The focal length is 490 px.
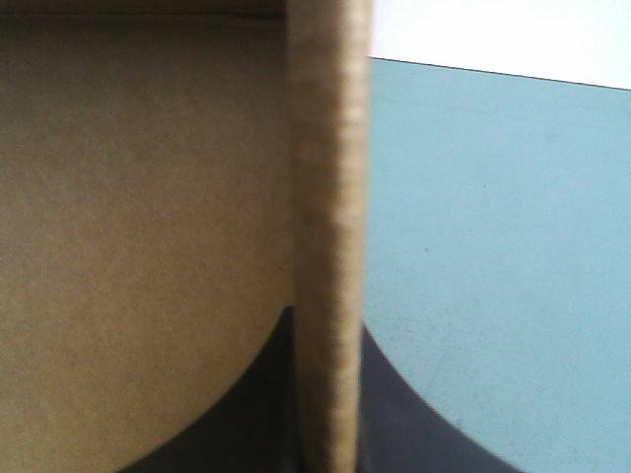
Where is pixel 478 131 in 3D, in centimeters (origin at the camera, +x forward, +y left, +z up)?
(49.2, -16.5, 8.3)

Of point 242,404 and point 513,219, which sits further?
point 513,219

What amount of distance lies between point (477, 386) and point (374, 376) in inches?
13.69

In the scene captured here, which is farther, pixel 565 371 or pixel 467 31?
pixel 467 31

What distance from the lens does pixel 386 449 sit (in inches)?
2.53

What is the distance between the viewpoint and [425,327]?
0.41 m

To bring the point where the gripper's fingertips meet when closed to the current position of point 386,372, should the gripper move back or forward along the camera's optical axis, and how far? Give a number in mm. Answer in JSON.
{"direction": "back", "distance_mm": 34}

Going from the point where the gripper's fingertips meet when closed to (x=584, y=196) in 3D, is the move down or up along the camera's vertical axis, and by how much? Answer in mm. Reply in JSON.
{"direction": "up", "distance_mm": 48}

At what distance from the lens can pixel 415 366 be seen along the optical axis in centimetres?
40.2

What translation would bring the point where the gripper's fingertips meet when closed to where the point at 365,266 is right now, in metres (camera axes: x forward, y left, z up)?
(0.316, -0.044, -0.016)

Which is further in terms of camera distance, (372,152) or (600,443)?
(372,152)

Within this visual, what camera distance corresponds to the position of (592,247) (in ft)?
1.43

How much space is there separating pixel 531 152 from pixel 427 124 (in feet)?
0.34

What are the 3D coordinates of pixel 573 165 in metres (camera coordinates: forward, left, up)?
(0.472, -0.248, 0.047)

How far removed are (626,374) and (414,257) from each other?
0.617ft

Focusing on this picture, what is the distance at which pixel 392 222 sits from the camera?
45.5 cm

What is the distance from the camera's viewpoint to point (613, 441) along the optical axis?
37.3 cm

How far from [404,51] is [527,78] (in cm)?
13.2

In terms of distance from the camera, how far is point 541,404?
38.6 cm

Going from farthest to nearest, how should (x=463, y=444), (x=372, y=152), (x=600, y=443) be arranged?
1. (x=372, y=152)
2. (x=600, y=443)
3. (x=463, y=444)

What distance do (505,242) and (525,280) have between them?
3.7 cm

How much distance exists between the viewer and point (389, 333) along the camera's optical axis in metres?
0.41

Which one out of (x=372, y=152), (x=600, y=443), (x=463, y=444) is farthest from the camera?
(x=372, y=152)

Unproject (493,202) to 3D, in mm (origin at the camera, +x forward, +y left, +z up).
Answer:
(460, -168, 11)

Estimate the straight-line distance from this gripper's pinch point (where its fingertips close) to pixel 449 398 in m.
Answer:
0.31

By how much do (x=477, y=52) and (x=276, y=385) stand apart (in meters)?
0.52

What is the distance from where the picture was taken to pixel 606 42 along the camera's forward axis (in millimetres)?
501
